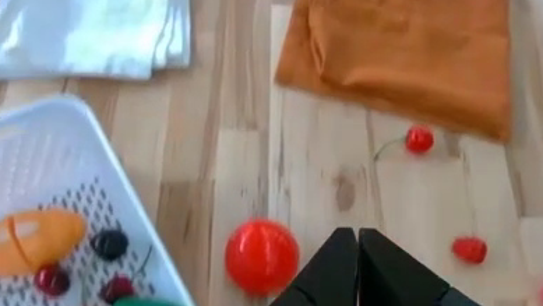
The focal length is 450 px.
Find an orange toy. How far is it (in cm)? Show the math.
Position in the image: (32, 238)
Edges: (25, 213), (32, 272)
Span in the image = √((32 − 25)² + (272 − 213)²) = 59 px
True span ≈ 4.2 cm
Distance from the camera = focal length × true span ÷ span in the image = 450 × 4.2 ÷ 59 = 32.0 cm
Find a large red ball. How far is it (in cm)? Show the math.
Position in the image: (261, 246)
Edges: (236, 282), (287, 231)
Span in the image = √((287 − 236)² + (282 − 231)²) = 72 px
True span ≈ 5.1 cm
Distance from the camera = focal length × true span ÷ span in the image = 450 × 5.1 ÷ 72 = 31.9 cm
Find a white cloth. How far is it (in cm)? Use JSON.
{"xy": [88, 20], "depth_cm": 39.7}
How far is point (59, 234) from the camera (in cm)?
31.9
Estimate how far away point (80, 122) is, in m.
0.313
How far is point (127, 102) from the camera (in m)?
0.391
